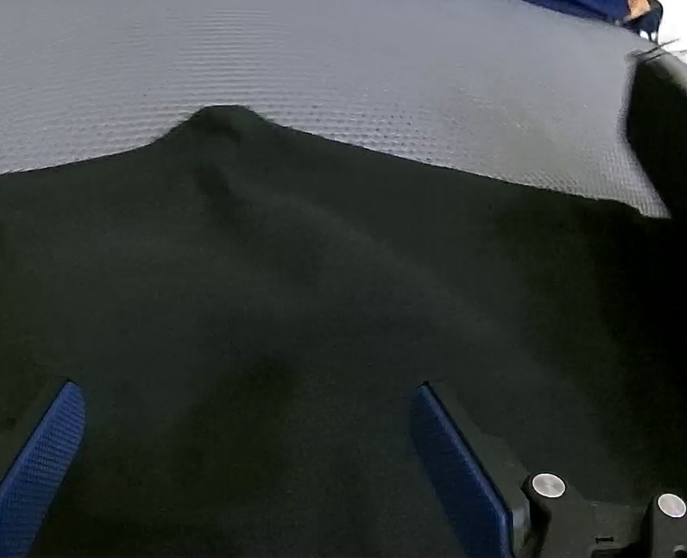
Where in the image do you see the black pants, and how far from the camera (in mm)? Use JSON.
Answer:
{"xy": [243, 334], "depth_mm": 155}

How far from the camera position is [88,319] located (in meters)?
0.142

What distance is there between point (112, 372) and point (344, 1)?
0.302 m

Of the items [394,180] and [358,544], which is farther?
[394,180]

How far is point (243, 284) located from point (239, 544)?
0.086m

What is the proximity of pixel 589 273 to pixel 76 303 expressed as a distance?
0.763 feet

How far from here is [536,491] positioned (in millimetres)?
78

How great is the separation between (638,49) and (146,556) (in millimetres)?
670

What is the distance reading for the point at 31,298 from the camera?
0.455 ft

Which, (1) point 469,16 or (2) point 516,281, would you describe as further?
(1) point 469,16

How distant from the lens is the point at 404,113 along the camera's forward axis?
25.9 centimetres

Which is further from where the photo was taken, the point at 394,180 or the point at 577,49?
the point at 577,49

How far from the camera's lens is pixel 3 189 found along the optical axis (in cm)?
15.2

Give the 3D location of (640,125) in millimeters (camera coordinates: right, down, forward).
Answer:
(152, -71, 201)

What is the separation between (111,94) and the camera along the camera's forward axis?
0.211 metres

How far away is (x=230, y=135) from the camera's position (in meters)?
0.191

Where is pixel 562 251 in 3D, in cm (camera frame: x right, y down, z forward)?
(11.3, -1.3, 23.1)

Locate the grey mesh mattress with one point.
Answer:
[164, 35]

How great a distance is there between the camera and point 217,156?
188 millimetres
